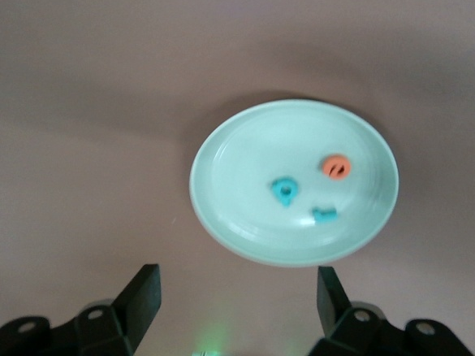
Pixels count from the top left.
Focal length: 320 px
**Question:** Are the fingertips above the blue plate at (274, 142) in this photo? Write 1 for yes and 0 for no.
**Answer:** 0.

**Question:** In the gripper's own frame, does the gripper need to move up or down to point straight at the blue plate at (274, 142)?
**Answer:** Up.

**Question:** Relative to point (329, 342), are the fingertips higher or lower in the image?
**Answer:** Higher.

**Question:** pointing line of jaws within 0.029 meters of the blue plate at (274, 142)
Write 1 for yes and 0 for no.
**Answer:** 0

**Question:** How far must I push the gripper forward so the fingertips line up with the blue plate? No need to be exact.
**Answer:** About 0.14 meters.

